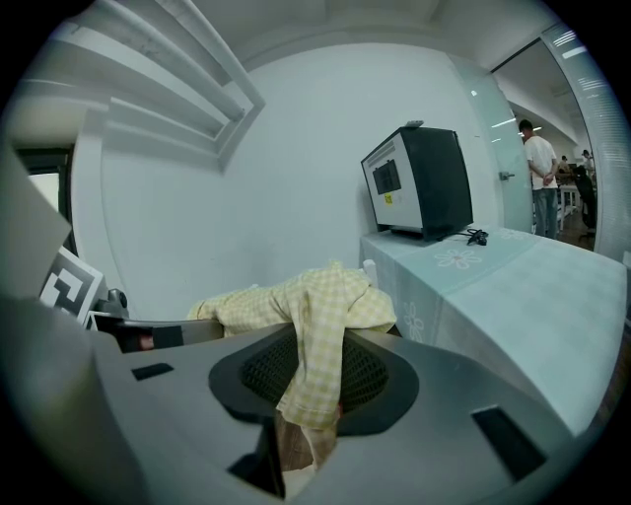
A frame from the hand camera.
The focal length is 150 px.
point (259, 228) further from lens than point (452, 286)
yes
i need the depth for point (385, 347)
about 66 millimetres
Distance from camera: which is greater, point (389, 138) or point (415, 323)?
point (389, 138)
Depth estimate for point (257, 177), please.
about 1045 millimetres
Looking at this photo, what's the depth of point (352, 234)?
about 1078 millimetres
